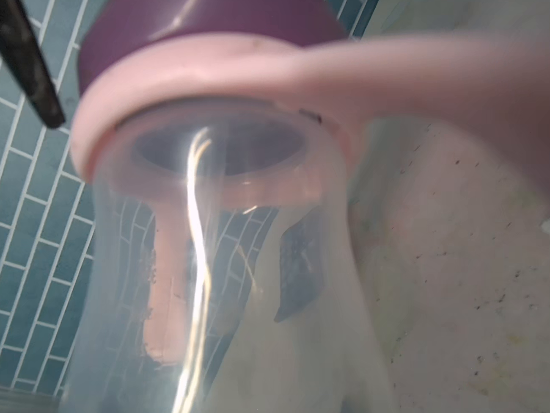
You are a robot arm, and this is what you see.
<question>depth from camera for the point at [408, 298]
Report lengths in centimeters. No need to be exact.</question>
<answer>31 centimeters</answer>
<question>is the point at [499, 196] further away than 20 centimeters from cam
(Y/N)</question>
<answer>Y</answer>
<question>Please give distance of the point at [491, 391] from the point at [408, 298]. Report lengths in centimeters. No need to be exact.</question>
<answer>9 centimeters</answer>
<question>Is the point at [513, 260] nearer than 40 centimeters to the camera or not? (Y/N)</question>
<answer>Y</answer>
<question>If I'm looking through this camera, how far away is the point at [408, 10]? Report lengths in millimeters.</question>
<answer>529 millimeters</answer>
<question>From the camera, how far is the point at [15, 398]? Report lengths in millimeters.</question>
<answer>442 millimeters</answer>
